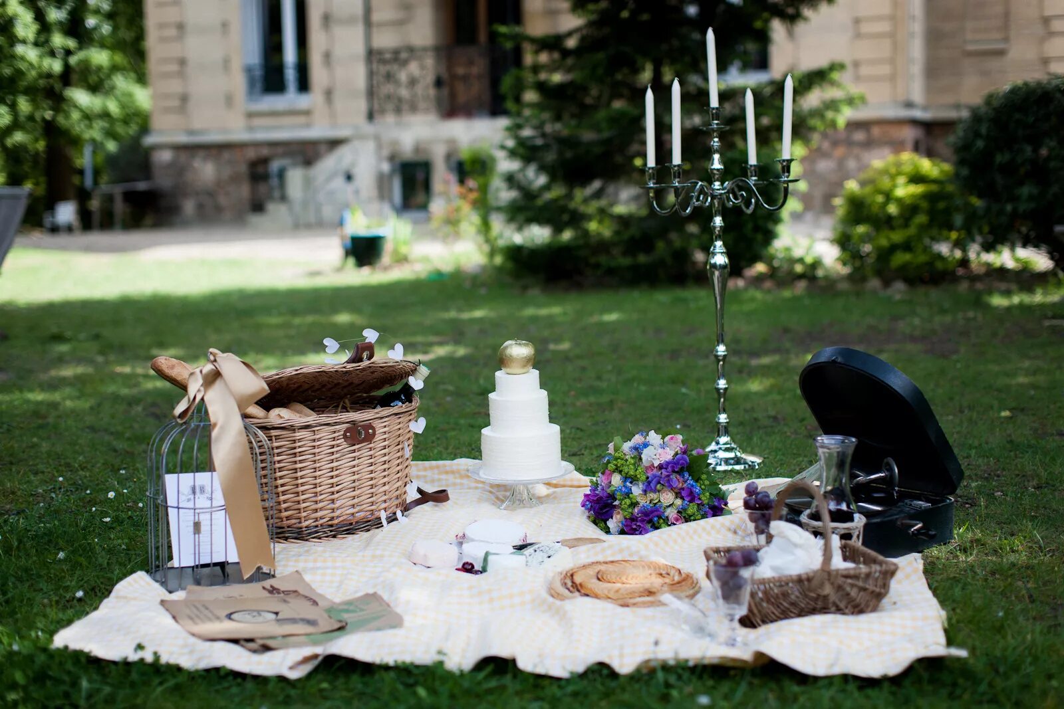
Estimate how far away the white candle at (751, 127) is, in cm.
446.1
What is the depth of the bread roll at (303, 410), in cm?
408.2
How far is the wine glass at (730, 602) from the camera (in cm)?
282.2
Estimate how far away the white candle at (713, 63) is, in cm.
440.2
